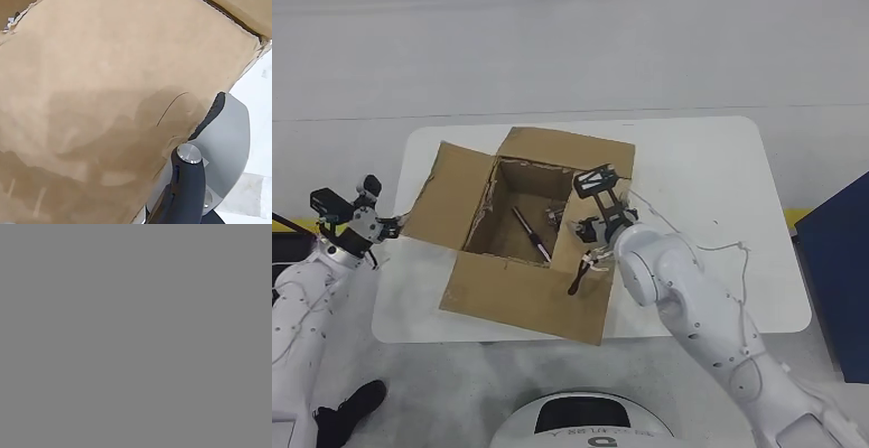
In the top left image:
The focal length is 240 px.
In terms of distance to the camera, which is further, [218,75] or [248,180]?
[248,180]

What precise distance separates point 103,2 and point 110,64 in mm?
36

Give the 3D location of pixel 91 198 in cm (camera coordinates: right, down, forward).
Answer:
(-2.5, 4.7, 13.0)

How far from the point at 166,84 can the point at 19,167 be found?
3.55 inches

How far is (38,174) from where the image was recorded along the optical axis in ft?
0.402

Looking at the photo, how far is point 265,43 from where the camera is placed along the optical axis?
14.7cm

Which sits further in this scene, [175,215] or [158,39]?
[158,39]

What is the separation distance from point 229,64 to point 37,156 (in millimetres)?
115

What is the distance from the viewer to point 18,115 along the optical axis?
0.387 ft

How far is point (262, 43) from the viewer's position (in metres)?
0.147

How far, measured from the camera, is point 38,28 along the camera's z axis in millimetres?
121

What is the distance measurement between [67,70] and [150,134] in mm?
56

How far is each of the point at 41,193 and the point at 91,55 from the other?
79mm

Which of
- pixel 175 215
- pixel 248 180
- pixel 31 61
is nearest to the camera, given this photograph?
pixel 175 215

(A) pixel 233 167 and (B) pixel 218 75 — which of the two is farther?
(B) pixel 218 75

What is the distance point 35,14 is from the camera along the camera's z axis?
4.75 inches

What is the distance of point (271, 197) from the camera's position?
31.9cm

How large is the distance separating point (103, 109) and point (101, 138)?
0.61 inches

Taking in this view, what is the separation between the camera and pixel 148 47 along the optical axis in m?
0.132

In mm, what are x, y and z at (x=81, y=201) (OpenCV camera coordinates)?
(-31, 49, 129)

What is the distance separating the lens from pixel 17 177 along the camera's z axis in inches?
4.76

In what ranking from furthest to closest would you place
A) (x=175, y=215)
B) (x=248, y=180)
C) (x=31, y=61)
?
1. (x=248, y=180)
2. (x=31, y=61)
3. (x=175, y=215)

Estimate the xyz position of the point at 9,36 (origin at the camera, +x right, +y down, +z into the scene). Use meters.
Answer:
(-0.071, -0.041, 0.118)
